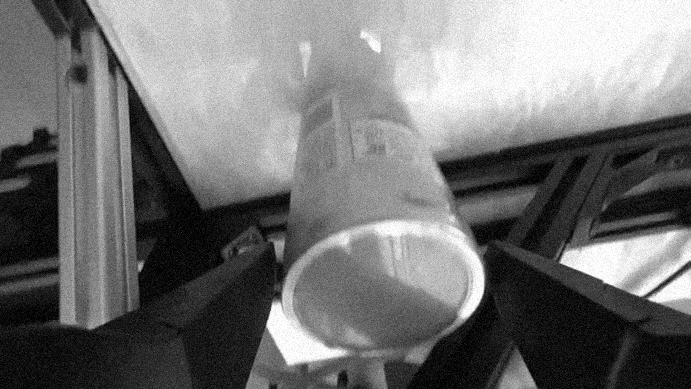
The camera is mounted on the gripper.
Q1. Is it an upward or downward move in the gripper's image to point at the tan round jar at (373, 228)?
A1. up

